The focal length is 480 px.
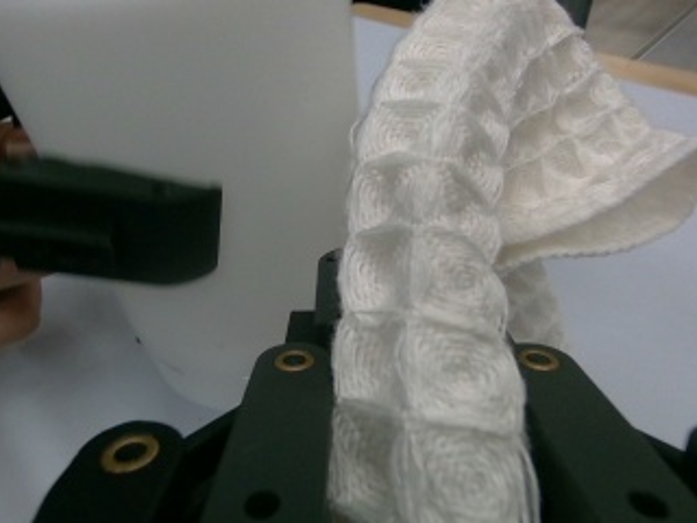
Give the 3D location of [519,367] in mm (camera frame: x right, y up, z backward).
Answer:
(28, -17, -76)

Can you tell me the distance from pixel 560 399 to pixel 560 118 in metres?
0.08

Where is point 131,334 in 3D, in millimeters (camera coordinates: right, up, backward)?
(-99, -33, -215)

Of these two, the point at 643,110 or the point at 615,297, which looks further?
the point at 643,110

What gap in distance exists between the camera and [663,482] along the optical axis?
0.173ft

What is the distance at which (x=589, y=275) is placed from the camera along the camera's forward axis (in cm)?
21.5

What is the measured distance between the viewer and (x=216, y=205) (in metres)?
0.12

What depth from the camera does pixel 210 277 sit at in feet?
0.44

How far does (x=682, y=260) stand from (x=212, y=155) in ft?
0.70

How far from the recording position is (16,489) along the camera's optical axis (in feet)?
0.56

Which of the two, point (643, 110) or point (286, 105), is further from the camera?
point (643, 110)

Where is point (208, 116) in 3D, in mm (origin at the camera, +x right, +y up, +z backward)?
(-32, 33, -107)

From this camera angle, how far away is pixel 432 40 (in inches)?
3.74

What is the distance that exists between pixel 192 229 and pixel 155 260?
0.038 feet

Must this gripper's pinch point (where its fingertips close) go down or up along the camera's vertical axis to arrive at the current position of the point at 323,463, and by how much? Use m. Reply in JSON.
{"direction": "down", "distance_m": 0.018}

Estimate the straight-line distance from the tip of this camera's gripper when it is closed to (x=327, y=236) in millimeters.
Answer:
28

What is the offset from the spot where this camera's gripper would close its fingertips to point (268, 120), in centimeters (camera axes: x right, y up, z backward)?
(-2.8, 4.0, -0.1)

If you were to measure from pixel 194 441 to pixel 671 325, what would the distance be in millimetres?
198

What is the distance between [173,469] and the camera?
57mm

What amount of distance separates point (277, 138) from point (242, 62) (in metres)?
0.02

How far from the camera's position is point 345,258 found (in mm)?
78

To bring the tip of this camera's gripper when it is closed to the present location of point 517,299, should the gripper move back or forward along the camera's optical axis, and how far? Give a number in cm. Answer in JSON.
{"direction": "forward", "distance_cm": 2.4}

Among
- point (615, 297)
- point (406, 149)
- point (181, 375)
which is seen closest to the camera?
point (406, 149)

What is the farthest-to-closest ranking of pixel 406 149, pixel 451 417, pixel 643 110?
1. pixel 643 110
2. pixel 406 149
3. pixel 451 417

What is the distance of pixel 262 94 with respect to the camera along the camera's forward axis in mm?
109

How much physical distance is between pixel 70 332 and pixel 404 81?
0.20 metres

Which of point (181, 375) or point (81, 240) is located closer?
point (81, 240)
